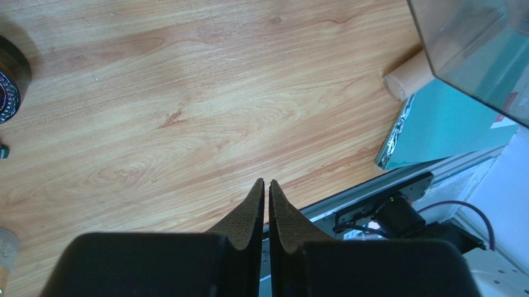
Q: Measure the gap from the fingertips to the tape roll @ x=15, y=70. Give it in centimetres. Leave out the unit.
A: 14.7
